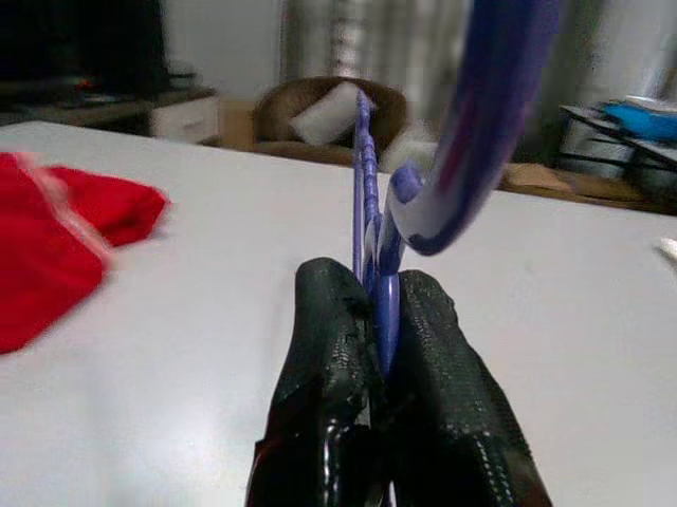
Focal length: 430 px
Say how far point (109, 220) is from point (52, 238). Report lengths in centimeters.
Roughly 8.1 cm

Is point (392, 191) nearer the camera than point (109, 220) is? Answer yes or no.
Yes

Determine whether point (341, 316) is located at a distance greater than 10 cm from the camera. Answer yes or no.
No

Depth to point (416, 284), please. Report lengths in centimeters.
Roughly 8.1 cm

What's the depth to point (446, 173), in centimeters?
Roughly 6.5 cm

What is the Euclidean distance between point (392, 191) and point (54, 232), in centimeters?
Roughly 34.9 cm

